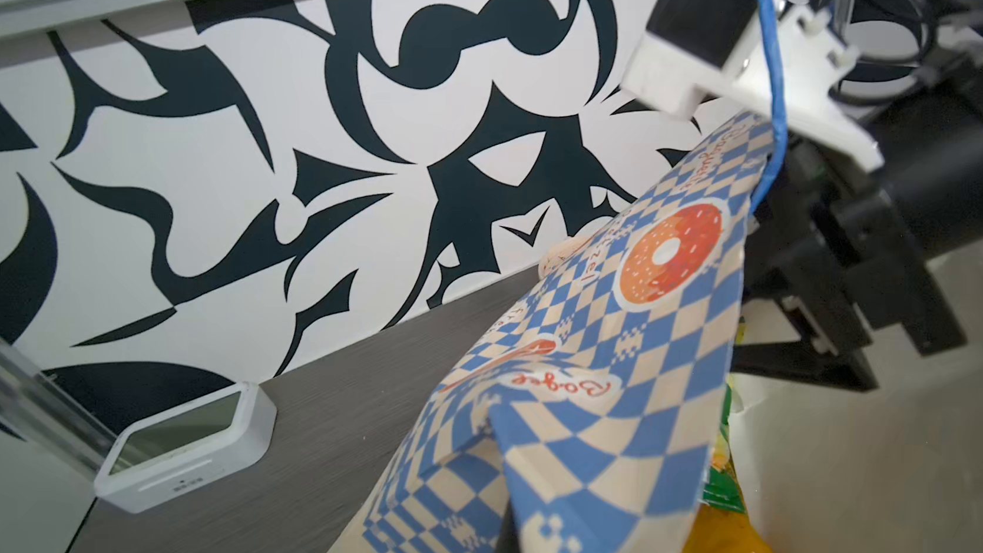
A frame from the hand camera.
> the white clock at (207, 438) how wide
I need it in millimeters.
86 mm
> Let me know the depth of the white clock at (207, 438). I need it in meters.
0.388 m
